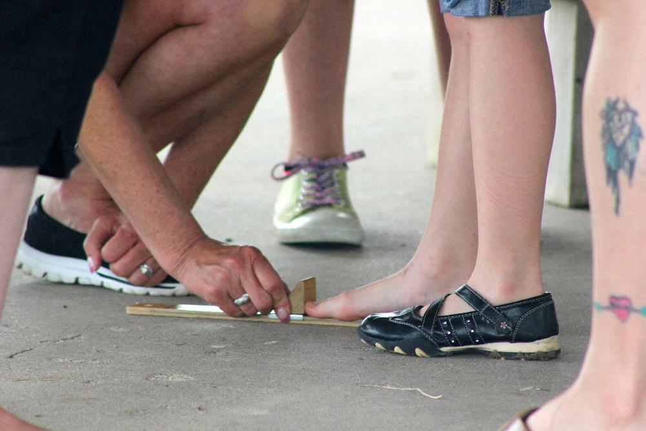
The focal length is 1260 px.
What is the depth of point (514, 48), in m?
1.195
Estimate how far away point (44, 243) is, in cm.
152.6
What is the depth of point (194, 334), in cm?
135.4
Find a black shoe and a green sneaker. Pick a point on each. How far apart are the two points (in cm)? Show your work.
Black shoe: pixel (469, 329), depth: about 125.6 cm
Green sneaker: pixel (316, 202), depth: about 174.3 cm
Offset across the image: about 20.4 cm
Depth offset = 174.3 - 125.6 = 48.7 cm
Total distance = sqrt(offset across the image^2 + depth offset^2) = sqrt(20.4^2 + 48.7^2) = 52.8 cm
